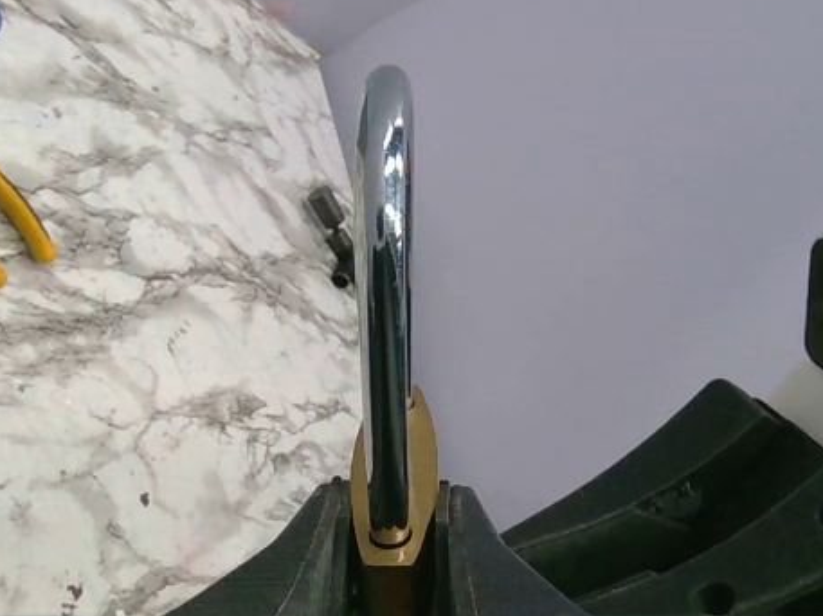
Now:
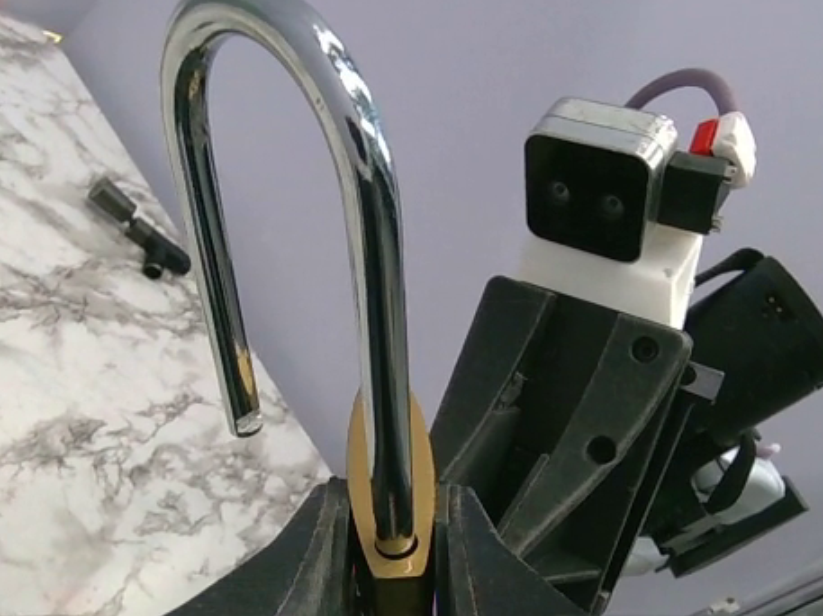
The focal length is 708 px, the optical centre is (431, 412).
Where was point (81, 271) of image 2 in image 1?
[284, 262]
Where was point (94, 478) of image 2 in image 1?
[245, 452]
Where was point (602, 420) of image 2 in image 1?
moved
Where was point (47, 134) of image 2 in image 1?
[289, 135]
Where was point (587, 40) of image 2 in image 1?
[819, 178]
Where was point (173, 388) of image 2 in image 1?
[329, 391]
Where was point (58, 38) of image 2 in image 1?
[318, 56]
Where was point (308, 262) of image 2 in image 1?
[479, 312]
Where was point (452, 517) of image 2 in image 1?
on the gripper
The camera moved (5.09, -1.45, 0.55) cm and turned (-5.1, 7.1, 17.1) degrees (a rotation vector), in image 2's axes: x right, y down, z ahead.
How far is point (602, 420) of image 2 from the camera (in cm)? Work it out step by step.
In image 1: it moved, so can't triangulate
Depth ≈ 19.6 cm
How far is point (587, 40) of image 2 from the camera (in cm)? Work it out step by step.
In image 1: (819, 178)
Lens distortion: small
Without the rotation = (819, 178) rotated by (5.1, -7.1, -17.1) degrees = (634, 30)
Disparity in x = 634 - 587 = 47 px
Pixels from centre = 634 - 431 = 203 px
Depth = (focal length * move right - pixels from centre * move ahead) / disparity = (708 * 5.09 - 203 * 0.55) / 47 = (3603.72 - 111.65) / 47 = 3492.07 / 47 = 74.3 cm
